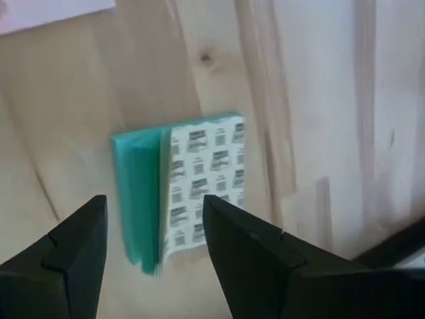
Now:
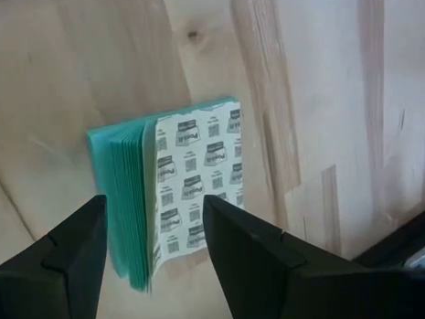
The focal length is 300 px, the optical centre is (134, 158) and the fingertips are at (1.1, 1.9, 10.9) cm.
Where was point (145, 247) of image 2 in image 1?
[157, 238]
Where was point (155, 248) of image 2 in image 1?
[165, 240]
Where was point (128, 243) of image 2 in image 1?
[142, 234]
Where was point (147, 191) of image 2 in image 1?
[162, 190]
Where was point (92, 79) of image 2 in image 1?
[119, 92]
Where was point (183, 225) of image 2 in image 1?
[189, 221]
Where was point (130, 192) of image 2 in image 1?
[146, 190]
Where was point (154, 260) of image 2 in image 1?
[163, 250]
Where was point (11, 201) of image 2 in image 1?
[45, 192]
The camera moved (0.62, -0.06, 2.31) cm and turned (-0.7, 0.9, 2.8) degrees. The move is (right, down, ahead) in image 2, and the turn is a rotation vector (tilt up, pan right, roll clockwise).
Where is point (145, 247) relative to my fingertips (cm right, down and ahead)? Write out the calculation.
Same point in image 1: (157, 238)
Lens distortion: small
Without the rotation = (157, 238) rotated by (0.7, -0.9, -2.8) degrees = (156, 233)
Shift in y = 233 - 247 = -14 px
Pixels from centre = 233 - 158 = 75 px
Depth = (focal length * move down - pixels from centre * move ahead) / shift = (300 * (-0.06) - 75 * 2.31) / (-14) = (-18 - 173.25) / (-14) = -191.25 / (-14) = 13.7 cm
Right of the camera = (x - centre x) * depth / focal length = (145 - 134) * 13.7 / 300 = 0.5 cm
Down from the camera = (y - centre y) * depth / focal length = (247 - 158) * 13.7 / 300 = 4.1 cm
From the fingertips = (right, down, depth) - fingertips = (0.5, 4.1, 13.7) - (1.1, 1.9, 10.9) = (-0.6, 2.2, 2.8) cm
Is that point where the fingertips would close? no
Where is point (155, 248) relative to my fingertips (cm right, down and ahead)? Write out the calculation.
Same point in image 1: (165, 240)
Lens distortion: small
Without the rotation = (165, 240) rotated by (0.7, -0.9, -2.8) degrees = (164, 234)
Shift in y = 234 - 248 = -14 px
Pixels from centre = 234 - 158 = 76 px
Depth = (focal length * move down - pixels from centre * move ahead) / shift = (300 * (-0.06) - 76 * 2.31) / (-14) = (-18 - 175.56) / (-14) = -193.56 / (-14) = 13.8 cm
Right of the camera = (x - centre x) * depth / focal length = (155 - 134) * 13.8 / 300 = 1.0 cm
Down from the camera = (y - centre y) * depth / focal length = (248 - 158) * 13.8 / 300 = 4.1 cm
From the fingertips = (right, down, depth) - fingertips = (1.0, 4.1, 13.8) - (1.1, 1.9, 10.9) = (-0.1, 2.2, 2.9) cm
Is that point where the fingertips would close? no
